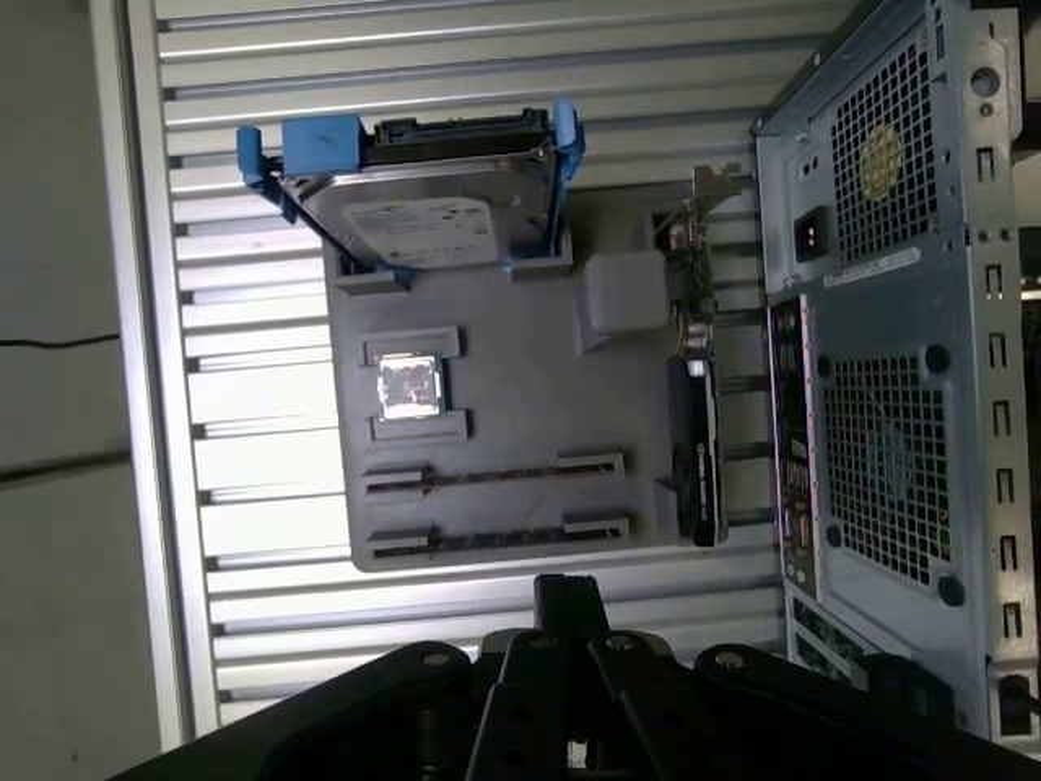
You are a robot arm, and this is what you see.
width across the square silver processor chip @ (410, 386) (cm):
3.6
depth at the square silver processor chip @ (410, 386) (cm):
35.8
